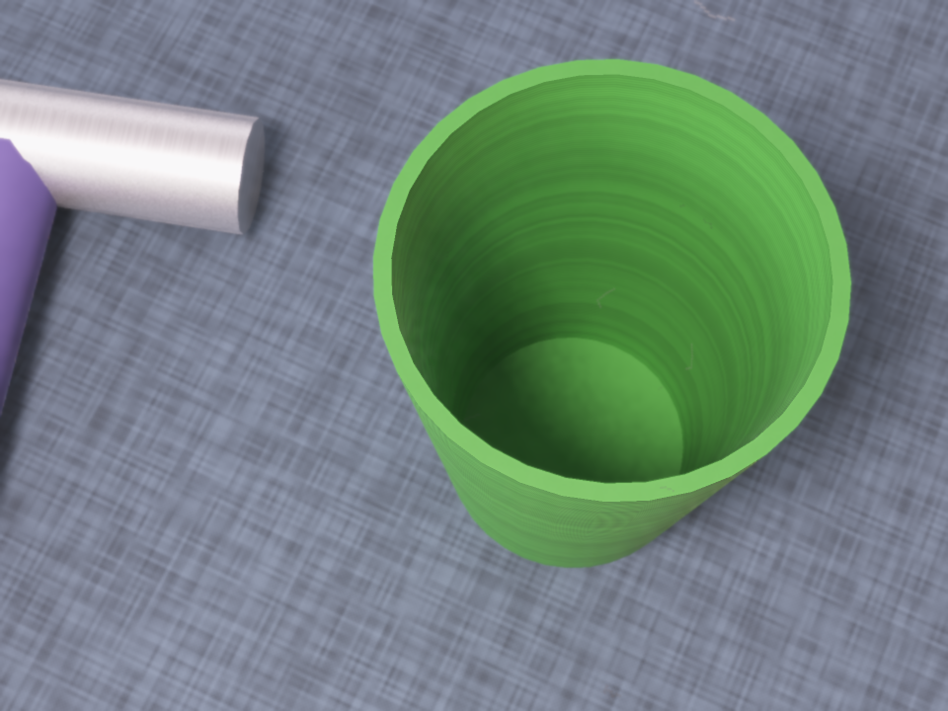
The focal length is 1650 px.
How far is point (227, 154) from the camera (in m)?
0.364
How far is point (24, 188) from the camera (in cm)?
36.5
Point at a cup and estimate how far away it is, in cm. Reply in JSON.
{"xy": [606, 300], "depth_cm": 35.7}
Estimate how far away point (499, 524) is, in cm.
32.7
